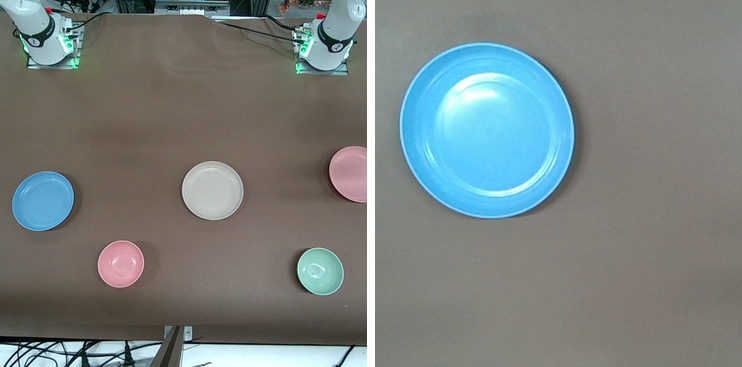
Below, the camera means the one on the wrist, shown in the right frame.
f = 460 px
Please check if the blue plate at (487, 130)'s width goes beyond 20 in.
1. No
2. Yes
1.
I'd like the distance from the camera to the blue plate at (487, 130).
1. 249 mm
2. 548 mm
2.
